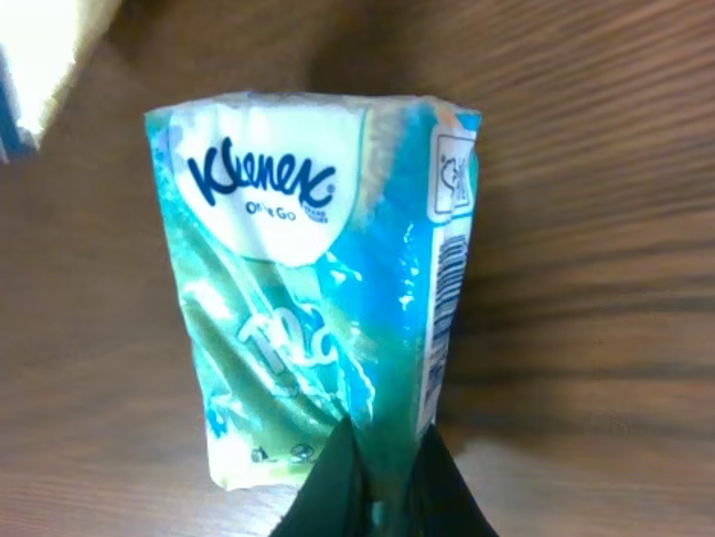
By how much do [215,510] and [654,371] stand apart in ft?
0.411

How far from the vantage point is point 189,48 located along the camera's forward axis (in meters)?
0.127

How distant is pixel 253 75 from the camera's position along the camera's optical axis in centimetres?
11.7

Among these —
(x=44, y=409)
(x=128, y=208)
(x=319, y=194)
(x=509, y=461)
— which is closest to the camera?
(x=319, y=194)

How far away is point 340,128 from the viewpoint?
0.223ft

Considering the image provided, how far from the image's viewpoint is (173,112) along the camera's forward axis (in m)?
0.082

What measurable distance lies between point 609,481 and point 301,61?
105 millimetres

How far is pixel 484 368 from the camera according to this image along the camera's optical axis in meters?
0.097

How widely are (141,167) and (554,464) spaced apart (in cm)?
12.9

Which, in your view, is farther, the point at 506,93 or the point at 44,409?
the point at 44,409

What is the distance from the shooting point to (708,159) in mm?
73

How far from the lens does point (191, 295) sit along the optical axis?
9.2cm

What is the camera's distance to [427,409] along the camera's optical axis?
0.254 feet

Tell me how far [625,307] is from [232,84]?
0.100 meters

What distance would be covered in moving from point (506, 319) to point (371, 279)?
0.117ft

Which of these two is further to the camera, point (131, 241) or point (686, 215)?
point (131, 241)

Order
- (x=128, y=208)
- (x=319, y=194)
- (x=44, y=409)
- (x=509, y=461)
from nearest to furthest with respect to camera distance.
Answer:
1. (x=319, y=194)
2. (x=509, y=461)
3. (x=128, y=208)
4. (x=44, y=409)

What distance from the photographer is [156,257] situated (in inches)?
5.72

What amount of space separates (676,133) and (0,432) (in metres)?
0.259

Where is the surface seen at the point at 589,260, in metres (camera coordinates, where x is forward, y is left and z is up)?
(0.084, -0.040, 0.001)

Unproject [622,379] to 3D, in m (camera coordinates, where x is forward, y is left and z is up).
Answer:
(0.083, -0.046, -0.019)

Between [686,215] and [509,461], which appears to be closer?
[686,215]

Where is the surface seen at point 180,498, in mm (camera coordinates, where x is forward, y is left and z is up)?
(155, 54, -71)
